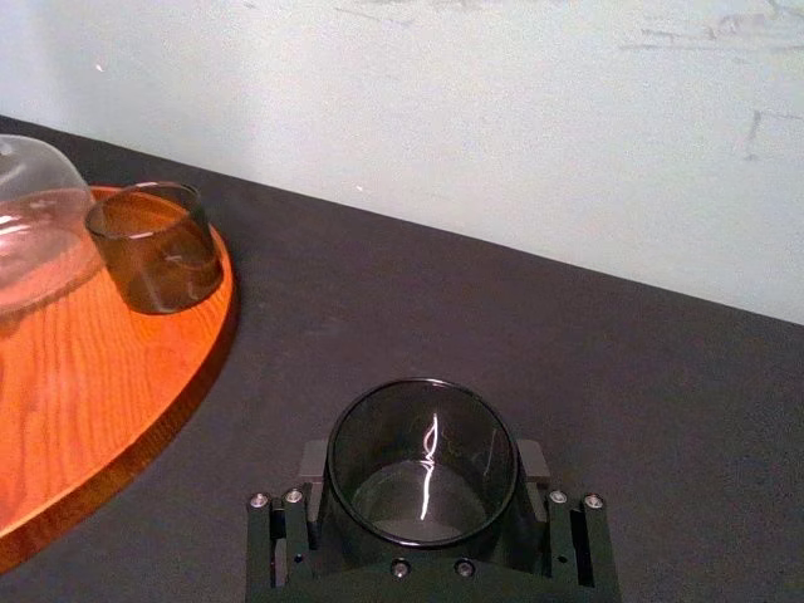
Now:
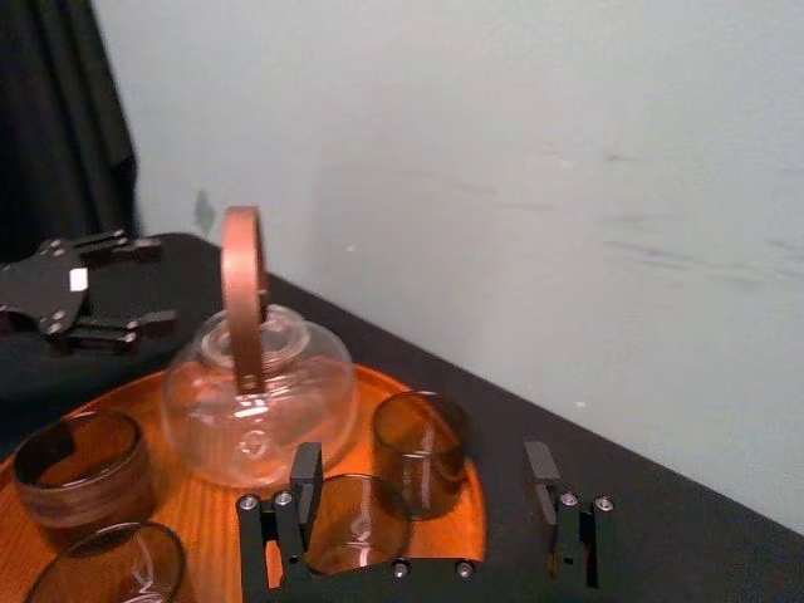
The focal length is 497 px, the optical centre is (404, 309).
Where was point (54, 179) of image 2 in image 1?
out of view
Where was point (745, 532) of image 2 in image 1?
[497, 266]
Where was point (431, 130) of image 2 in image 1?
out of view
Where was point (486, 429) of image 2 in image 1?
[260, 227]
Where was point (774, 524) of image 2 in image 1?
[524, 256]
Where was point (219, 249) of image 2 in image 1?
out of view
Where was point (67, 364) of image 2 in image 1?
out of view
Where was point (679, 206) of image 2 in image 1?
out of view
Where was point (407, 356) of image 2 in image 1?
[184, 177]
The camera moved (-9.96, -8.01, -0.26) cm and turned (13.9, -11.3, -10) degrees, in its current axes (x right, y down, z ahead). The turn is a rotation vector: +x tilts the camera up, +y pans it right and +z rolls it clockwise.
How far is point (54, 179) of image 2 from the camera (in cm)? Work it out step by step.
Match in image 1: out of view, so can't triangulate
Depth ≈ 86.4 cm
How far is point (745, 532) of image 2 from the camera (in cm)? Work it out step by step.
Match in image 1: (497, 266)
Lens distortion: small
Corrected for the turn = (497, 266) rotated by (-13.9, 11.3, 10) degrees = (601, 415)
Parallax in x = 601 − 745 = -144 px
Pixels from centre = 601 − 404 = 197 px
Depth = (focal length × move right − pixels from centre × move ahead) / parallax = (497 × (-9.96) − 197 × (-0.26)) / (-144) = (-4950.12 − (-51.22)) / (-144) = -4898.9 / (-144) = 34.0 cm
